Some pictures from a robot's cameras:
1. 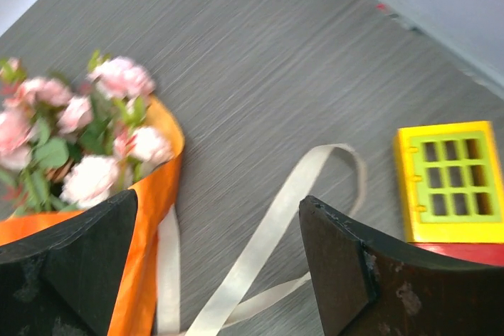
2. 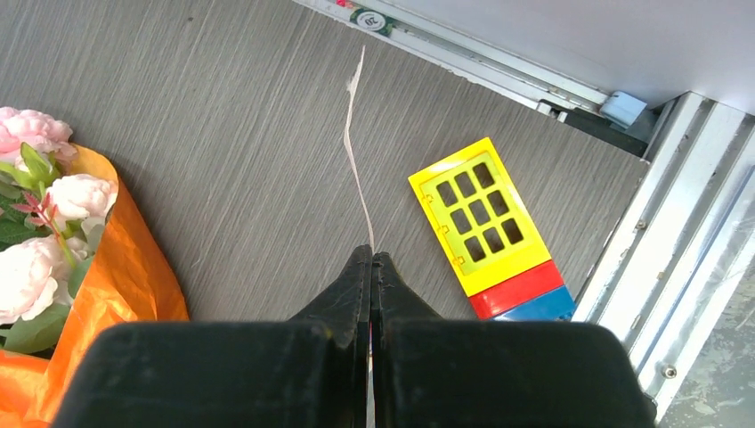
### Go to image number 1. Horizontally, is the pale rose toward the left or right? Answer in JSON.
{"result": "left"}

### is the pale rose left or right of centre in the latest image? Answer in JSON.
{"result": "left"}

